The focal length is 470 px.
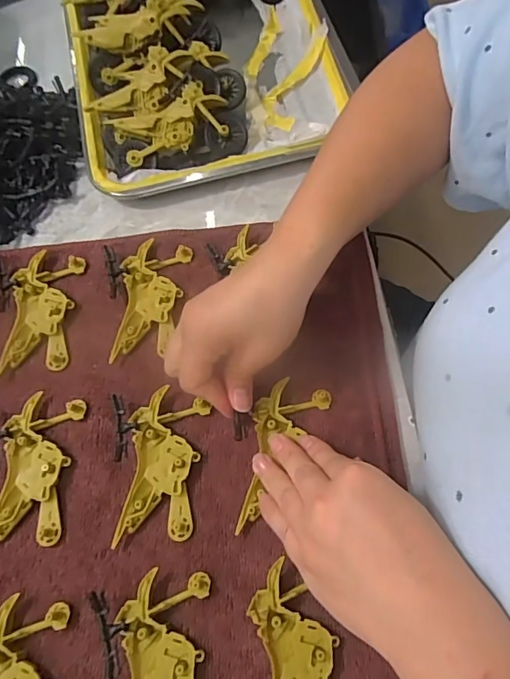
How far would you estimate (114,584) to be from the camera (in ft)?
1.005

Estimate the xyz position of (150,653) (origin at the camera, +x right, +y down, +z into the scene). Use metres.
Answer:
(-0.060, 0.188, 0.281)

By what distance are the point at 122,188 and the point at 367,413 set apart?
0.282 m

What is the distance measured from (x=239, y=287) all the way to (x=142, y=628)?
214mm

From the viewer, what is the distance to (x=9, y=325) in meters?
0.390

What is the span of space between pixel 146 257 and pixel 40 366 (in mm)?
118

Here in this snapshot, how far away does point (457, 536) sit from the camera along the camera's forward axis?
0.228 metres

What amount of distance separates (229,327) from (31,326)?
18.4cm

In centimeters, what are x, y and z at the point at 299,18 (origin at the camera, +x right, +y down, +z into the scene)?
(4.9, -33.5, 50.7)

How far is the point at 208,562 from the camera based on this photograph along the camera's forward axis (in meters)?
0.304

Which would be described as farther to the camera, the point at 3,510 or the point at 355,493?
the point at 3,510

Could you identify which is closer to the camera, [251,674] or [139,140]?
[251,674]

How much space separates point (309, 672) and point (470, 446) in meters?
0.163

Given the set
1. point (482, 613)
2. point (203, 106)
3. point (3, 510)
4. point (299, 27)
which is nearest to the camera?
point (482, 613)

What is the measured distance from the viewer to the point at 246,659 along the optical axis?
27.9 centimetres

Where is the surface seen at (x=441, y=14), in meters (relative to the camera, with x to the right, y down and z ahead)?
(0.130, -0.224, 0.325)

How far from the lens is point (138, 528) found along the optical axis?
1.038 ft

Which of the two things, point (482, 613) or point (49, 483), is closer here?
point (482, 613)

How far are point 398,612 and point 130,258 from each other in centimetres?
31.8

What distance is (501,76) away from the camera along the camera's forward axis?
0.278m

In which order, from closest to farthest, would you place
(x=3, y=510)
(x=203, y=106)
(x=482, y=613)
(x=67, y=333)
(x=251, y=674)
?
1. (x=482, y=613)
2. (x=251, y=674)
3. (x=3, y=510)
4. (x=67, y=333)
5. (x=203, y=106)

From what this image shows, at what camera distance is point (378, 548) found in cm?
21.4

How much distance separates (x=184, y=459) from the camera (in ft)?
1.076
